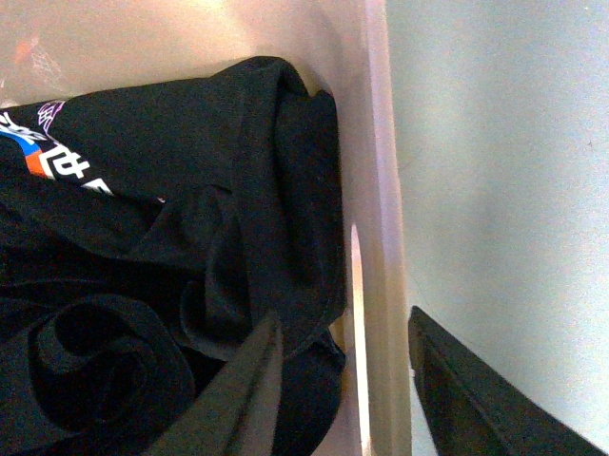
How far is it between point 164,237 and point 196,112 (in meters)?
0.08

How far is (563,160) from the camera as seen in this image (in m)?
0.25

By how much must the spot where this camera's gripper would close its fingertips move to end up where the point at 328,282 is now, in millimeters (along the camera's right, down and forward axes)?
(1, -5, 34)

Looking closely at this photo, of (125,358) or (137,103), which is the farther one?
(125,358)

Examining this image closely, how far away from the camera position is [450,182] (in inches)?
9.96

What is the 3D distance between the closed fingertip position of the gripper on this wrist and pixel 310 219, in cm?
4.6

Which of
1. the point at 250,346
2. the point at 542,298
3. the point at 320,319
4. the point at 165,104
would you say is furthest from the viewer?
the point at 542,298

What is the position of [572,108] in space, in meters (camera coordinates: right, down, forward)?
(0.172, -0.080, 0.242)

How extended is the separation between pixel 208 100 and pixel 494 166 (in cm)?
18.9

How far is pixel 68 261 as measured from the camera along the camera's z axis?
203 mm

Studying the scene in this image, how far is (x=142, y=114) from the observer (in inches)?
6.81

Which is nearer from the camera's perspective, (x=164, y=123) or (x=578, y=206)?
(x=164, y=123)

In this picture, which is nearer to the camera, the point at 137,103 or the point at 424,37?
the point at 137,103

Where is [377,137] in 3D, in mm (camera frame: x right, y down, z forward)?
(15, -20, 79)

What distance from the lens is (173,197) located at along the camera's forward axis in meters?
0.21

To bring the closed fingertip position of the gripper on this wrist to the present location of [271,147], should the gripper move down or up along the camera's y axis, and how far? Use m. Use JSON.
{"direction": "up", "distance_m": 0.054}

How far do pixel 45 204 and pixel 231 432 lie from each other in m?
0.20

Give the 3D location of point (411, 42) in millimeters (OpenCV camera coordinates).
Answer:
(68, -122, 241)

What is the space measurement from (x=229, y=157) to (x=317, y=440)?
15.6 cm

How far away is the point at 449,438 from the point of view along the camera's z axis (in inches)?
3.08

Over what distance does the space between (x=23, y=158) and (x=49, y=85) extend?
0.06 m

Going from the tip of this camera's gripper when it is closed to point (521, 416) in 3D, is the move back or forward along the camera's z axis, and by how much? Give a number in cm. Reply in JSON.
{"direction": "back", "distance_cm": 3.7}

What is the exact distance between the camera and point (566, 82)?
239mm

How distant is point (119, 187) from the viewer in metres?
0.22

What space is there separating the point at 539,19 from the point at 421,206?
0.14m

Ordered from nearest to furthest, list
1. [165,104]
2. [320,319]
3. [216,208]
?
[320,319], [165,104], [216,208]

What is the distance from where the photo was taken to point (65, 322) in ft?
0.57
